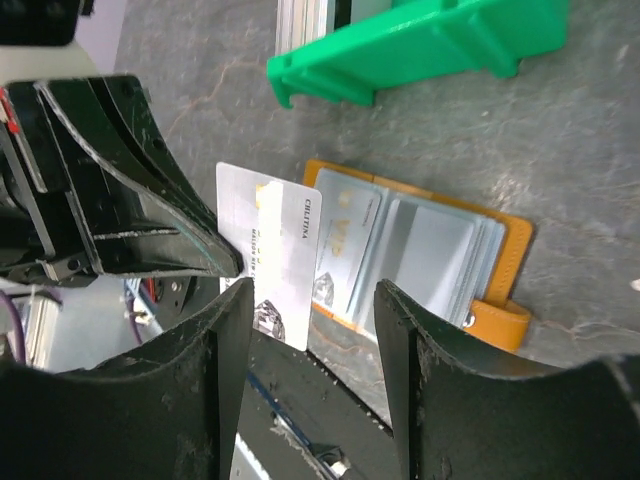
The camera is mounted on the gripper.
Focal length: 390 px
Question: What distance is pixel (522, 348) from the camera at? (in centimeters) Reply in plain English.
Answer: From where the picture was taken, pixel (522, 348) is about 20.0 centimeters away.

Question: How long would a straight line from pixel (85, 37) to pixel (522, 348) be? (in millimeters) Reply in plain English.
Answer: The vector from pixel (85, 37) to pixel (522, 348) has a length of 671 millimeters.

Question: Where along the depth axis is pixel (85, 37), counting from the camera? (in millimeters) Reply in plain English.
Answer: The camera sees pixel (85, 37) at a depth of 562 millimeters.

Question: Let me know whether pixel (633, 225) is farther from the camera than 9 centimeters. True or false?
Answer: True.

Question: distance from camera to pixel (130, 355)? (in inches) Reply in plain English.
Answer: From where the picture was taken, pixel (130, 355) is about 3.2 inches away.

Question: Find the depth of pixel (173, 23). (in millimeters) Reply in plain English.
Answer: Relative to the camera, pixel (173, 23) sits at a depth of 443 millimeters.

